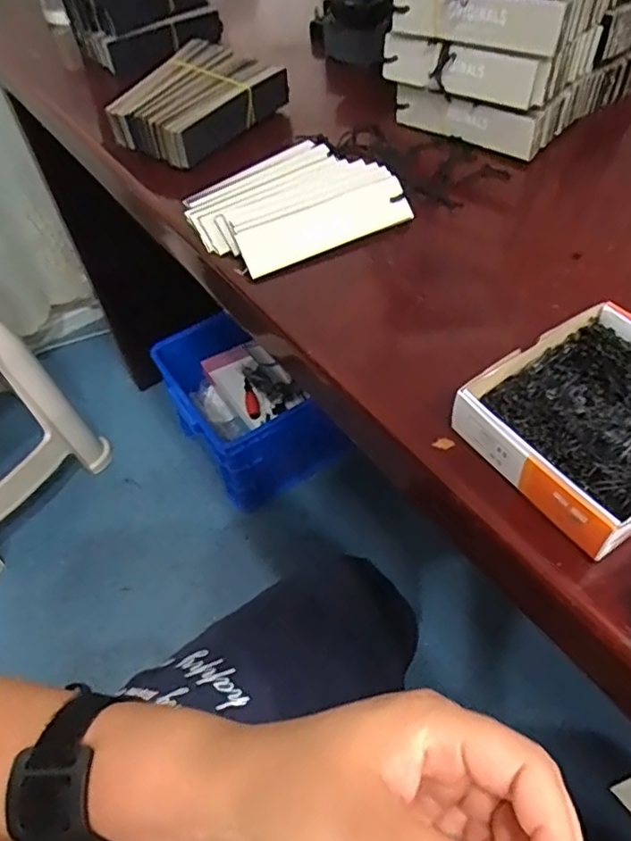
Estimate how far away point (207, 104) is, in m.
0.53
